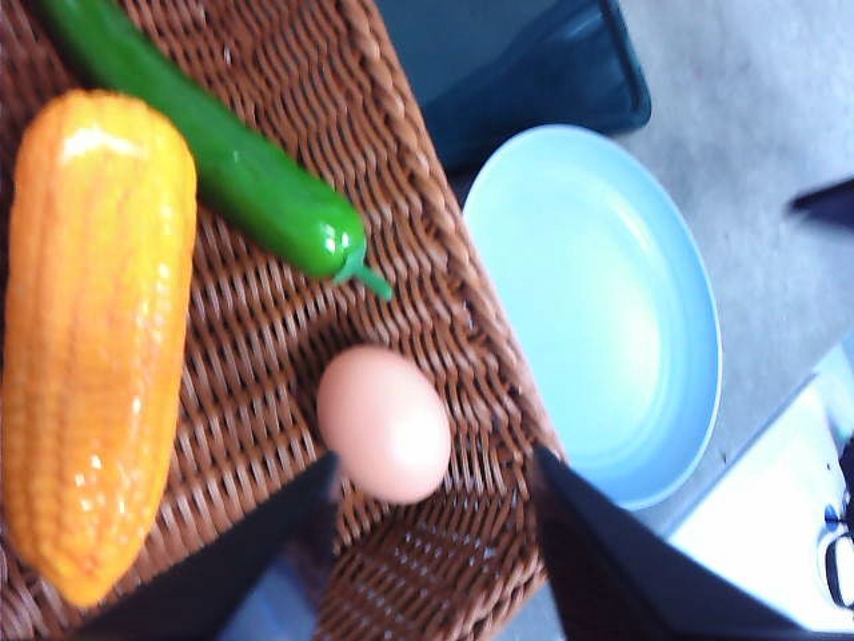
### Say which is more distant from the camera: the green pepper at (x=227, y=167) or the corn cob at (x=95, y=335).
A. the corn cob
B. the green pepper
B

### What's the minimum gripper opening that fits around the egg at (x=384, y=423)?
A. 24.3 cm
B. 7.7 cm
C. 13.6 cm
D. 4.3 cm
D

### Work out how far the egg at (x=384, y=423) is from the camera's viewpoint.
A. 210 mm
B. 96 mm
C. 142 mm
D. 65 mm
A

